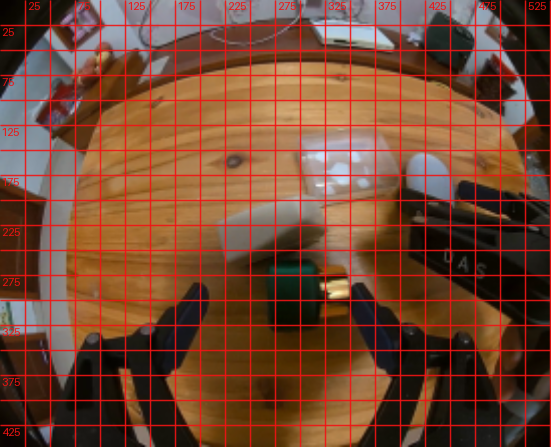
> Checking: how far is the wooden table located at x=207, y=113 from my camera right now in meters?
0.168
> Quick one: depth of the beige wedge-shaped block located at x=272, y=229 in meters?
0.101
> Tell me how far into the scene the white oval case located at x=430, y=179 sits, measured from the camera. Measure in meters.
0.122
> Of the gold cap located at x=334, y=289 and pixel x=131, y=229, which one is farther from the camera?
pixel x=131, y=229
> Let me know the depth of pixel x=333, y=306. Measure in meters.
0.102
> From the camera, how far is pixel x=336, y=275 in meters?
0.106
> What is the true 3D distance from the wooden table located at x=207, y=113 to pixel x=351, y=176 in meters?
0.140
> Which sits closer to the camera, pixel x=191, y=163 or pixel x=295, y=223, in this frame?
pixel x=295, y=223
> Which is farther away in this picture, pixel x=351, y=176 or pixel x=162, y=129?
pixel x=162, y=129
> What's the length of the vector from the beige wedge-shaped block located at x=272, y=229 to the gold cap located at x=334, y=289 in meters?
0.044
